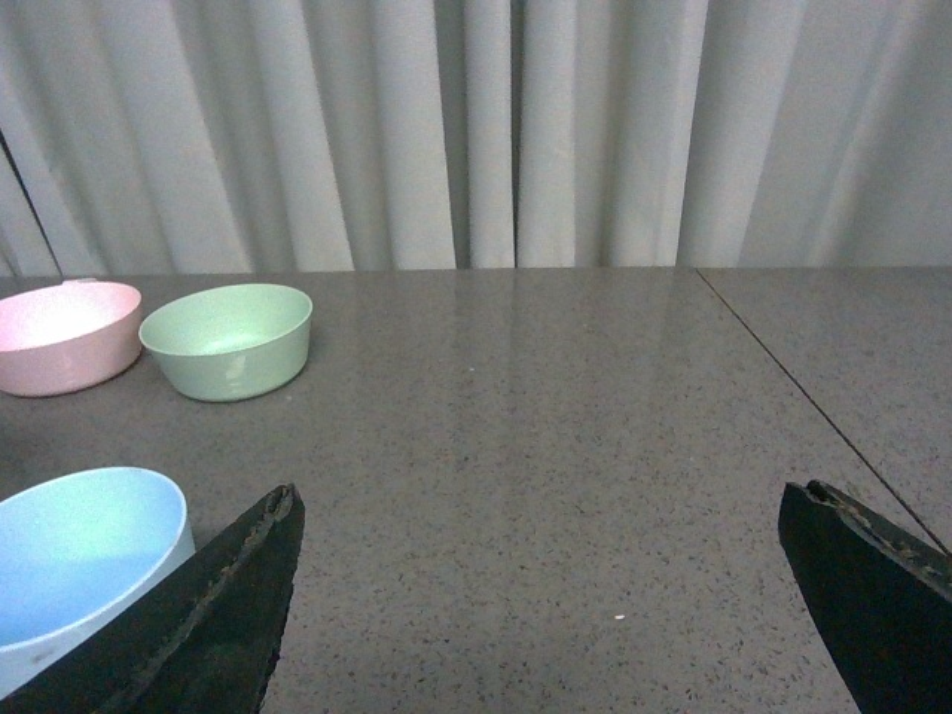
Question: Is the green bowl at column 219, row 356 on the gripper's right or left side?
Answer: I'm going with left.

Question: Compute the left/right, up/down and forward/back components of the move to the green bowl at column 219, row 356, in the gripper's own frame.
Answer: The gripper should go 17.3cm left, 11.5cm down and 25.2cm forward.

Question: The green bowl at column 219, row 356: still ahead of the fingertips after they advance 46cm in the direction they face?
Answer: no

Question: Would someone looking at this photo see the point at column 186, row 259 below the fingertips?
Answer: No.

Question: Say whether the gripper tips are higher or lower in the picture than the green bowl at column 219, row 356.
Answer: The gripper tips are lower in the picture.

